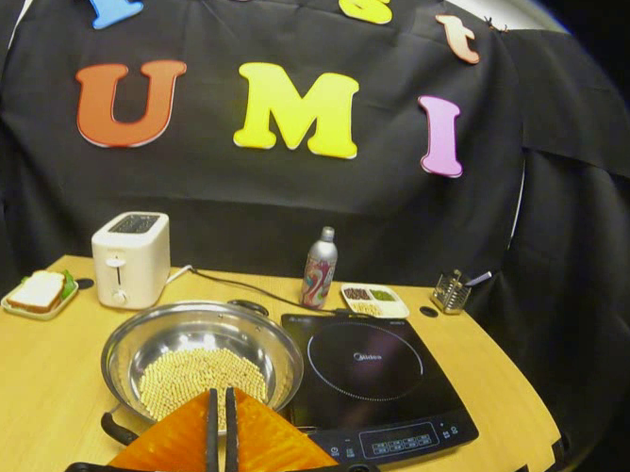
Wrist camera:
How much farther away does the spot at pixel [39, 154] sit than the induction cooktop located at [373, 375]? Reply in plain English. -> By about 0.173 metres.
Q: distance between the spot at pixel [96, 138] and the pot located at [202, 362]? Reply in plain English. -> 0.717 metres
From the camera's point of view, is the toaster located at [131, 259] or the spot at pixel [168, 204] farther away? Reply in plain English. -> The spot at pixel [168, 204] is further away.
